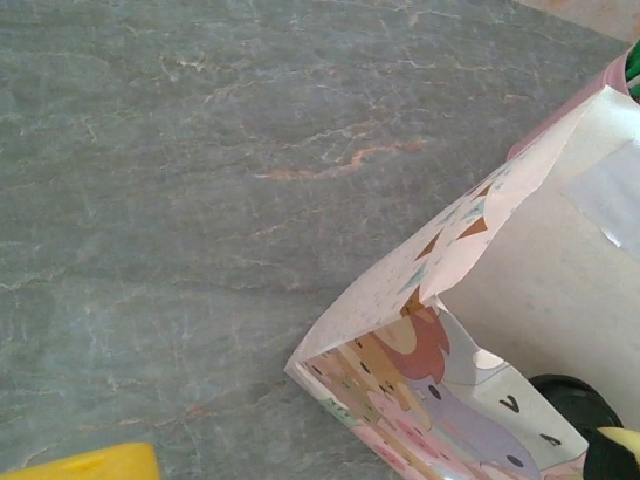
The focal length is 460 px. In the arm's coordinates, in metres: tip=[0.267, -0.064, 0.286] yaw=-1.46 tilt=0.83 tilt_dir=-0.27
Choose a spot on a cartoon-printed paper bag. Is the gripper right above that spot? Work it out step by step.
Cartoon-printed paper bag: pixel (589, 264)
Going straight down, the gripper lands at: (234, 433)
Error right in the image ≈ 0.151 m
Error up in the image ≈ 0.084 m
Image right, in the arm's axes = (cos(yaw), sin(yaw)) = (cos(-1.46), sin(-1.46)) = (0.111, -0.994)
Image up, in the arm's axes = (-sin(yaw), cos(yaw)) = (0.994, 0.111)
Move = error right · image right + error up · image up = 0.151 · (0.111, -0.994) + 0.084 · (0.994, 0.111) = (0.100, -0.141) m
New position = tip + move = (0.267, -0.064) + (0.100, -0.141) = (0.367, -0.205) m
Length of the move = √(0.100² + (-0.141)²) = 0.173 m
Lined up (within 0.02 m)? 0.173 ≥ 0.02, so no
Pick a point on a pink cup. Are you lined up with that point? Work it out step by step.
Pink cup: pixel (612, 76)
Going straight down, the gripper lands at: (234, 433)
Error right in the image ≈ 0.261 m
Error up in the image ≈ 0.274 m
Image right, in the arm's axes = (cos(yaw), sin(yaw)) = (cos(-1.46), sin(-1.46)) = (0.111, -0.994)
Image up, in the arm's axes = (-sin(yaw), cos(yaw)) = (0.994, 0.111)
Move = error right · image right + error up · image up = 0.261 · (0.111, -0.994) + 0.274 · (0.994, 0.111) = (0.301, -0.229) m
New position = tip + move = (0.267, -0.064) + (0.301, -0.229) = (0.568, -0.293) m
Length of the move = √(0.301² + (-0.229)²) = 0.378 m
Lined up (within 0.02 m)? 0.378 ≥ 0.02, so no
